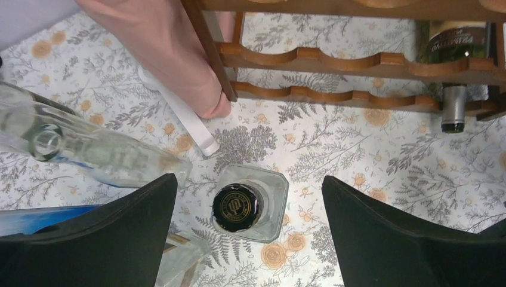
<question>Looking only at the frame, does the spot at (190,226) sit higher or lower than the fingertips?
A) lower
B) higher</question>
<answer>A)</answer>
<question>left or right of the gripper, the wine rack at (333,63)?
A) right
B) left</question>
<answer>A)</answer>
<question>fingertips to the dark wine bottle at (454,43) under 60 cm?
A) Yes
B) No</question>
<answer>A)</answer>
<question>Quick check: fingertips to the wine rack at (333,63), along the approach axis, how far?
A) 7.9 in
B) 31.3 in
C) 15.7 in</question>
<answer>A)</answer>
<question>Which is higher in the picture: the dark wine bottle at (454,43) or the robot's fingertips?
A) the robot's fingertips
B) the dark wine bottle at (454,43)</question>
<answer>B)</answer>
